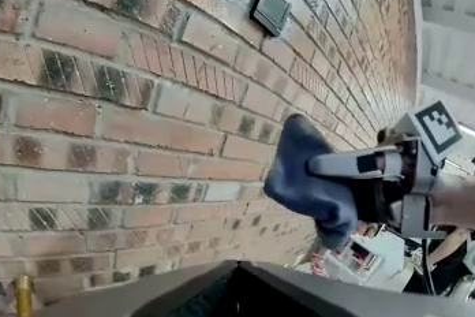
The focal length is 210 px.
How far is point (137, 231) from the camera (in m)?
0.404
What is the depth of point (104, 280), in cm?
39.8
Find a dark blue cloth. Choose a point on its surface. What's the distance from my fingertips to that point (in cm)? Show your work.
Where the fingertips would meet: pixel (246, 257), depth ≈ 11.0 cm
Dark blue cloth: pixel (325, 200), depth ≈ 19.4 cm
Ahead = object depth − fingertip depth = 19.4 − 11.0 = 8.4 cm
Right of the fingertips ≈ 8.4 cm
Down from the fingertips ≈ -1.6 cm
Distance = √(ahead² + right² + down²) = √(8.4² + 8.4² + (-1.6)²) = 12.0 cm
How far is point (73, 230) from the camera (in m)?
0.310
